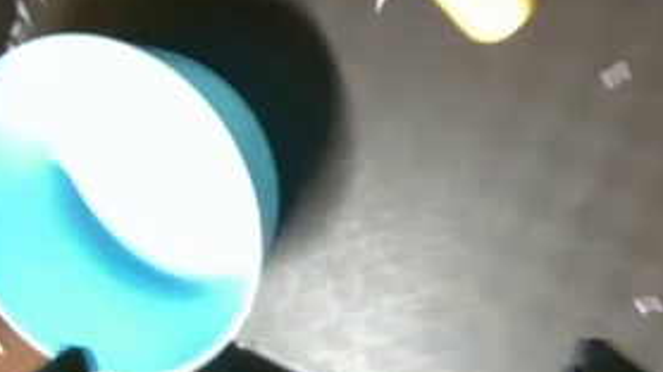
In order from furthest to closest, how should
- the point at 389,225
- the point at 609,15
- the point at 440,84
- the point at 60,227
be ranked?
the point at 60,227, the point at 389,225, the point at 440,84, the point at 609,15

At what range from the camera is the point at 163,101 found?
286mm

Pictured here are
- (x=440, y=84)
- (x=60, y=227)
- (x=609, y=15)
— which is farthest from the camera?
(x=60, y=227)

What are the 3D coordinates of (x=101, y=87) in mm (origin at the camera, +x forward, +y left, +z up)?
(282, 85, 37)

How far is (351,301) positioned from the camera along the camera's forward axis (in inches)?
11.41

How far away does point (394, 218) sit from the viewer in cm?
27.5

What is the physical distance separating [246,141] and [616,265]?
0.127 metres

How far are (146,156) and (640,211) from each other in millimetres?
177

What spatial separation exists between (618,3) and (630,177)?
0.181ft

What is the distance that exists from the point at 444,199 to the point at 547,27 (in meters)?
0.067

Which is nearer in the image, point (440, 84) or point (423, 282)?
point (440, 84)

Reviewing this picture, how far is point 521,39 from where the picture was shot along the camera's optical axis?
244 mm

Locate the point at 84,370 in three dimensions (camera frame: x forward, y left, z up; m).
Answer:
(0.092, 0.029, -0.021)

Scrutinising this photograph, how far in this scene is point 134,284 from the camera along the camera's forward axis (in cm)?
30.8

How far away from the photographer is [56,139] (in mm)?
298

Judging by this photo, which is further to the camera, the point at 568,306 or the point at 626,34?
the point at 568,306

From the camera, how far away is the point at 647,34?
23.3 centimetres

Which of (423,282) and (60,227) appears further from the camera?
(60,227)

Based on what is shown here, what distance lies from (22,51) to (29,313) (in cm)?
9.8

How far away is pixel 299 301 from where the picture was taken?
0.297 m

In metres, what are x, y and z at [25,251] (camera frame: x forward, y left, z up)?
(0.293, 0.116, -0.024)

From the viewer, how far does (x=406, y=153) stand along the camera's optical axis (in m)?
0.266

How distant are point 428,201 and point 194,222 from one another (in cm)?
9.2
